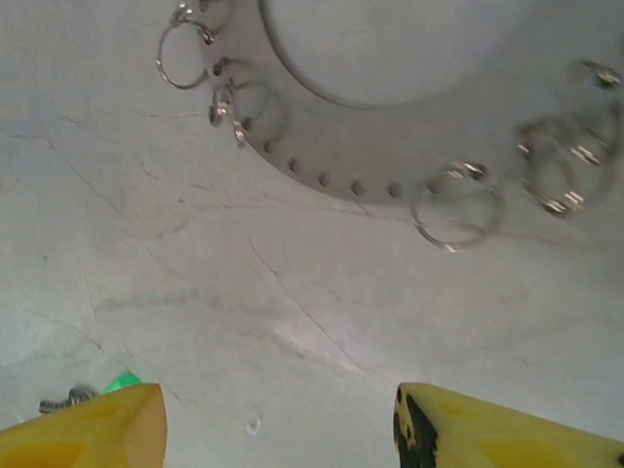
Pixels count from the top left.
Is pixel (235, 305) nearer the camera than pixel (484, 153) is? Reply YES or NO.
NO
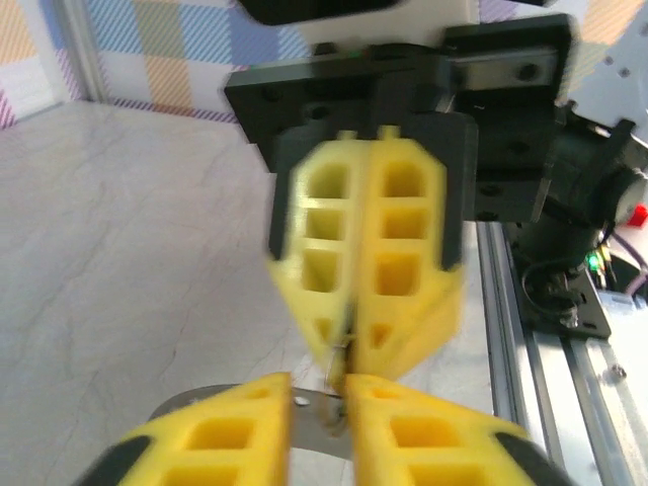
Is pixel (223, 133) nearer the camera than pixel (264, 306) is? Reply YES or NO.
NO
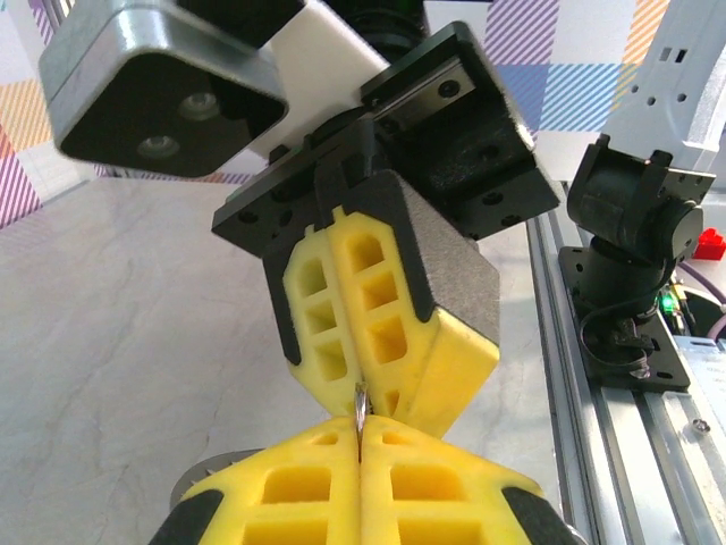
Is pixel (312, 278) nearer the camera than pixel (66, 256) is? Reply YES or NO.
YES
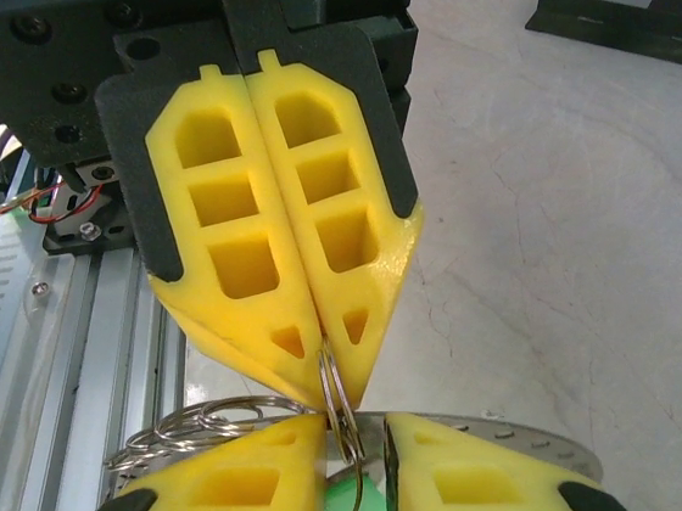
Is pixel (678, 382) nearer the camera than pixel (369, 275) is? Reply YES or NO.
NO
